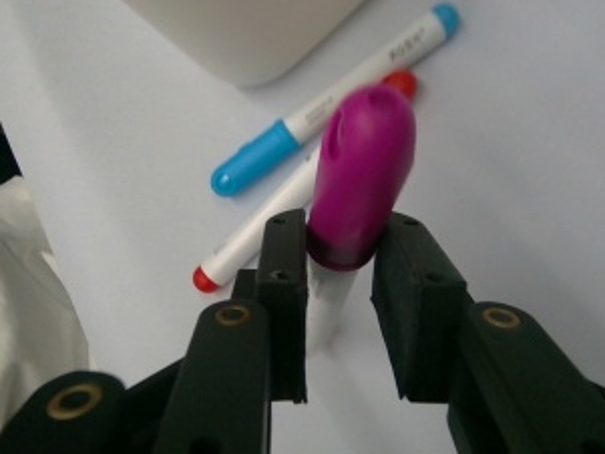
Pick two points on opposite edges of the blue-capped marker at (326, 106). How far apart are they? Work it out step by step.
Physical size: about 13.6 cm
Edge pixels: (213, 190), (456, 10)
Size in pixels = sqrt((456 - 213)^2 + (190 - 10)^2) = 302 px
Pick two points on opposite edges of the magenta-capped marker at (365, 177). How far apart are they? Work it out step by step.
Physical size: about 1.6 cm
Edge pixels: (319, 170), (402, 184)
Size in pixels = sqrt((402 - 319)^2 + (184 - 170)^2) = 84 px
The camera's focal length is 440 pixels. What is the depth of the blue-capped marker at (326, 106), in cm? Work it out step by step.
Distance from the camera = focal length * physical size / size in pixels = 440 * 13.6 / 302 = 19.8 cm
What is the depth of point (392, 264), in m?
0.090
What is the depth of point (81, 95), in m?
0.282
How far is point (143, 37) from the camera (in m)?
0.272
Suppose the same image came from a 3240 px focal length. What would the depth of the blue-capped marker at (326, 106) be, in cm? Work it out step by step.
Distance from the camera = focal length * physical size / size in pixels = 3240 * 13.6 / 302 = 145.9 cm
